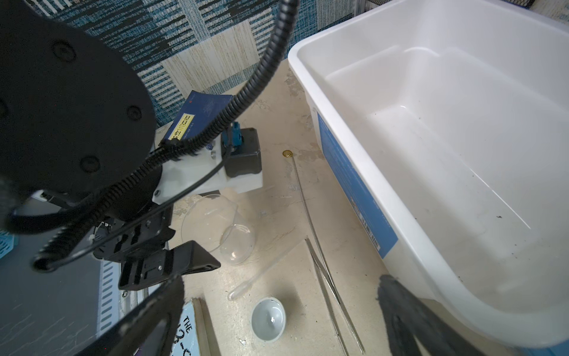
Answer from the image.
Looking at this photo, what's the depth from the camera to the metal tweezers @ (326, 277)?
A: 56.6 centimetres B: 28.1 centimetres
B: 28.1 centimetres
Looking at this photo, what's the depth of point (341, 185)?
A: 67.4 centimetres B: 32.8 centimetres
B: 32.8 centimetres
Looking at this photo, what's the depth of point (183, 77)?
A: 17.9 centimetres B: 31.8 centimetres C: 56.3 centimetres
C: 56.3 centimetres
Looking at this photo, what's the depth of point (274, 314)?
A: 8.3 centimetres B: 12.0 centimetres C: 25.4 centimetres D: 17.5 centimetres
C: 25.4 centimetres
